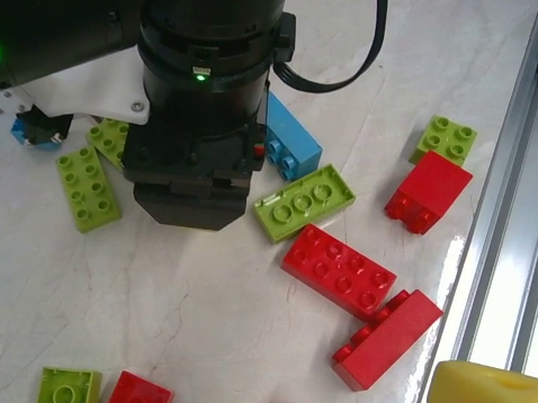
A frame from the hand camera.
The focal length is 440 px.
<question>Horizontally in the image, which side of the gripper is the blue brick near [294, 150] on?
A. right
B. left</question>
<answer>A</answer>
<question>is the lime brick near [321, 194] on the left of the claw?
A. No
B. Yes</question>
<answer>A</answer>
